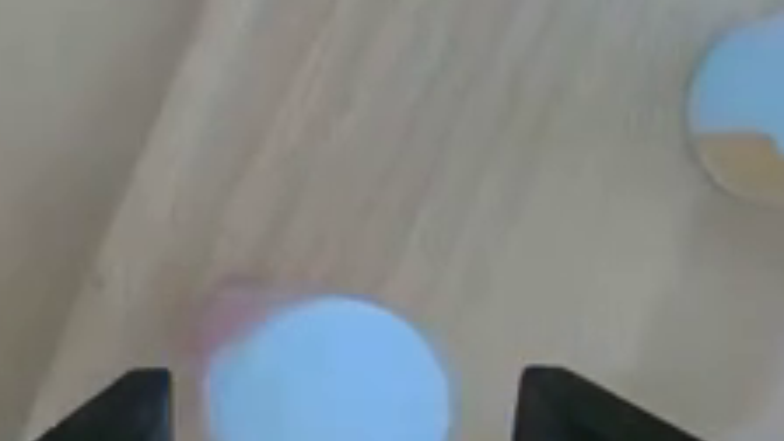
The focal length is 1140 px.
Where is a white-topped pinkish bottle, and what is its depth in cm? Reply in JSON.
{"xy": [323, 418], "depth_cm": 12.6}
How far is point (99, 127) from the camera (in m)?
0.230
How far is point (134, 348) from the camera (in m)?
0.187
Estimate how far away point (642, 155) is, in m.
0.200
